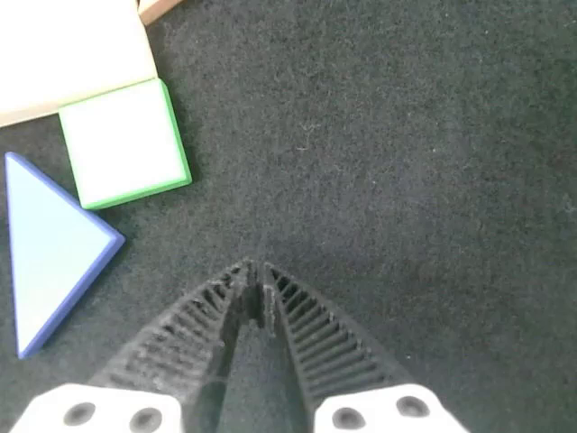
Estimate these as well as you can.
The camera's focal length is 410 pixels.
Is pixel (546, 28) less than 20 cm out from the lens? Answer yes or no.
Yes
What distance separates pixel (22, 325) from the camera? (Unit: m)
0.134 m
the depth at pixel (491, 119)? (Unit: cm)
13.9 cm
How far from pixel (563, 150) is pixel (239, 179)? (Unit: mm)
109 mm
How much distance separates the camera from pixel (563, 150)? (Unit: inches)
5.4 in
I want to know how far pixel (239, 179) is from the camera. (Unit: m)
0.139 m
